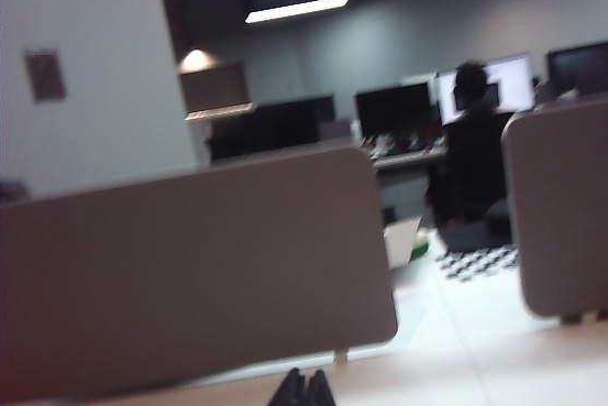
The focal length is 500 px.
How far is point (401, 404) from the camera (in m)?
0.679
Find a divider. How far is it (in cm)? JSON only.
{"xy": [196, 263], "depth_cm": 76.8}
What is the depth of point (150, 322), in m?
0.791
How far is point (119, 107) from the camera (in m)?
2.374
